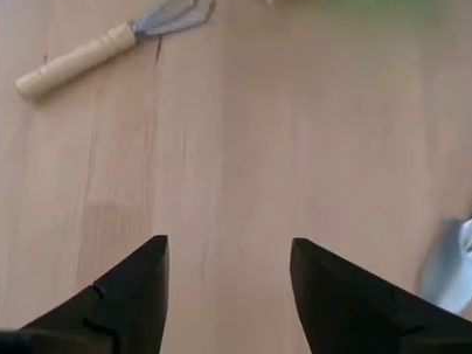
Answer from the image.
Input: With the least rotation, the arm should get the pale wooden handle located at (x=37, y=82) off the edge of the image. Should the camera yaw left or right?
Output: right
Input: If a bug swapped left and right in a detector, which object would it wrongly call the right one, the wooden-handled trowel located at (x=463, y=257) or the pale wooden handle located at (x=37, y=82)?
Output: the pale wooden handle
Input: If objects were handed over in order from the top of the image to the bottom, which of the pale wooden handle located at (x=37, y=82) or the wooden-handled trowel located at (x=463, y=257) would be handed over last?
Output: the wooden-handled trowel
